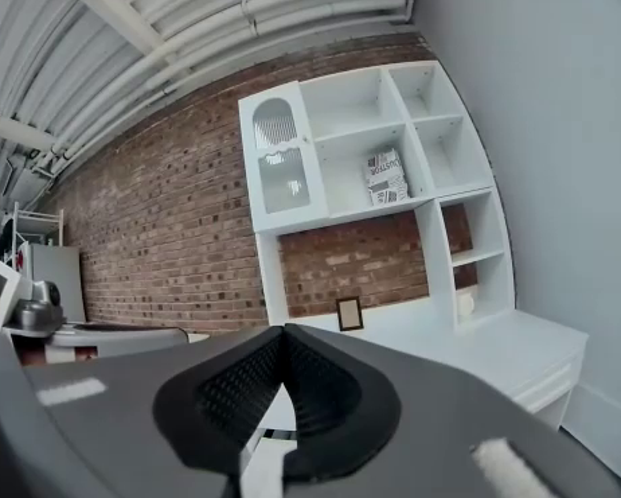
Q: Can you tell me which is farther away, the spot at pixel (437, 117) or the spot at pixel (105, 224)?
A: the spot at pixel (105, 224)
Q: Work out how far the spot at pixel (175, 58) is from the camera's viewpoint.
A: approx. 34.3 in
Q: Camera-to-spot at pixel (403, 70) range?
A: approx. 27.4 in
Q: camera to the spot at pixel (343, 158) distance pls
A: approx. 36.8 in
